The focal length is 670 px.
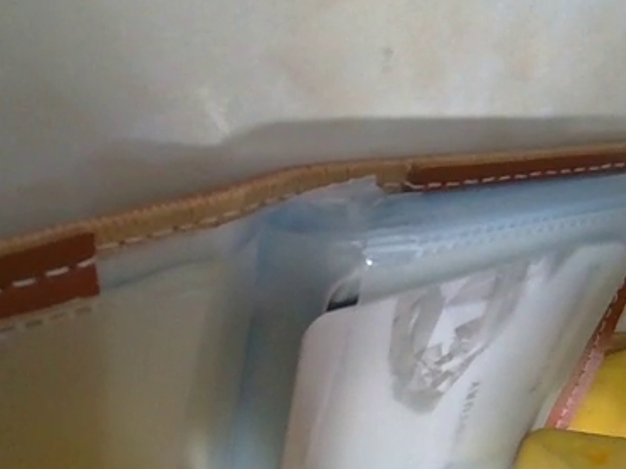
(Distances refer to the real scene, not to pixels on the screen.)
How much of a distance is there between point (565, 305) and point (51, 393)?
0.239ft

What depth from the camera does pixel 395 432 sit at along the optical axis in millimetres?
90

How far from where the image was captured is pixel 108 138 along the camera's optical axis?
0.211 feet

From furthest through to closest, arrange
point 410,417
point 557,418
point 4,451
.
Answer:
point 557,418 > point 410,417 > point 4,451

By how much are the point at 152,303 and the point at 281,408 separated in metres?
0.020

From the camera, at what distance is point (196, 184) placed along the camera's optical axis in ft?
0.237

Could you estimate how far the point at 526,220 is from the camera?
0.086 metres

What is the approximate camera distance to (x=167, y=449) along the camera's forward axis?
0.079 m

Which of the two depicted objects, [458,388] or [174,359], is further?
[458,388]

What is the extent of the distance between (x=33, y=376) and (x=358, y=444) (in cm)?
4.2

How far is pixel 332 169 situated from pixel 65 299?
34mm

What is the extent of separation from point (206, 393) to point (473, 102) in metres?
0.049

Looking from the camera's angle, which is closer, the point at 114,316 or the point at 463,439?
the point at 114,316

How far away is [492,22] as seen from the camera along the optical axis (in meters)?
0.084

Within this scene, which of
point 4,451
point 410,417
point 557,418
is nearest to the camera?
point 4,451

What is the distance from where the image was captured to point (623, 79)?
103mm

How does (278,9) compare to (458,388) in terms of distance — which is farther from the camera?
(458,388)

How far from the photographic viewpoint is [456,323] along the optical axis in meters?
0.085

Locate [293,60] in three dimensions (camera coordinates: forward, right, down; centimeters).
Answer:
(7.2, -0.2, -1.8)

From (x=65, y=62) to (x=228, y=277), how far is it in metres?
0.028

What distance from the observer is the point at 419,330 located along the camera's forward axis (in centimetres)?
8.1

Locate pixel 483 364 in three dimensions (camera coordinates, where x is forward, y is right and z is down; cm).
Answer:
(9.5, 2.4, 1.8)

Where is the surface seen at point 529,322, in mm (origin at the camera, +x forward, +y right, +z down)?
(97, 31, 13)
